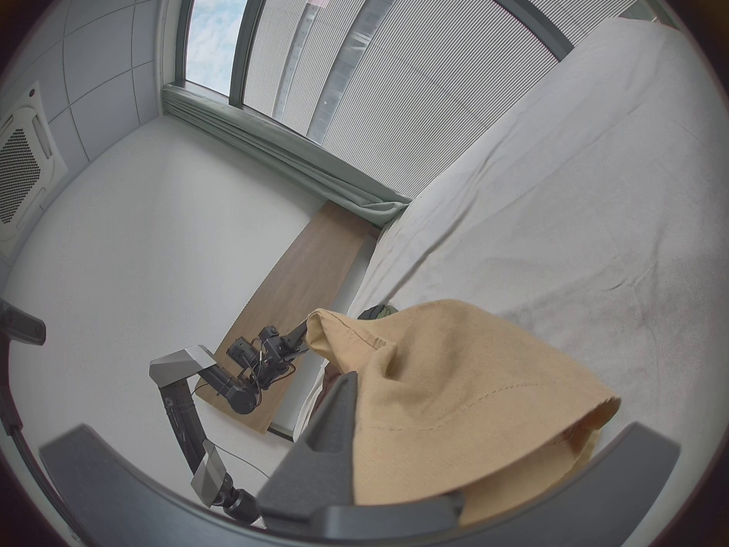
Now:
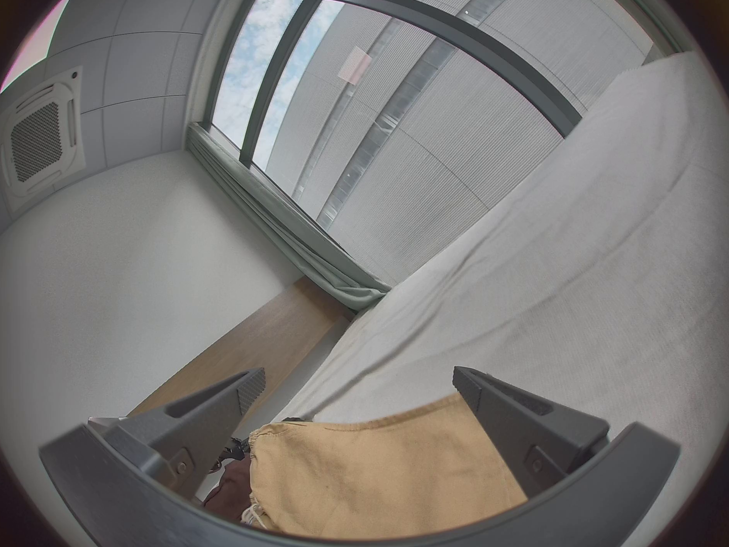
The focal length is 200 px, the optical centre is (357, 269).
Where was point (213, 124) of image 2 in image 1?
[188, 80]
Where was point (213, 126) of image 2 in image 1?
[188, 82]
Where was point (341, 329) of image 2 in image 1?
[370, 245]
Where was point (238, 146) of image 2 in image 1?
[224, 93]
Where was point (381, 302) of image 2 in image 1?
[407, 211]
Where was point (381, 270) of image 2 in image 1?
[400, 183]
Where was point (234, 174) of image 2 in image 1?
[232, 120]
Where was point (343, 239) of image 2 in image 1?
[359, 160]
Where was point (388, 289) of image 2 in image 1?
[409, 200]
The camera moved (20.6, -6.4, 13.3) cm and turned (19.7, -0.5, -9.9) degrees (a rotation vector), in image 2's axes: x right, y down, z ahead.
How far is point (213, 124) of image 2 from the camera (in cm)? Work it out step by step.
In image 1: (188, 80)
Lens distortion: too large to triangulate
Estimated depth ≈ 155.3 cm
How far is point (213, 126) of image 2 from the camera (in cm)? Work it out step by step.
In image 1: (188, 82)
Lens distortion: too large to triangulate
Estimated depth ≈ 153.6 cm
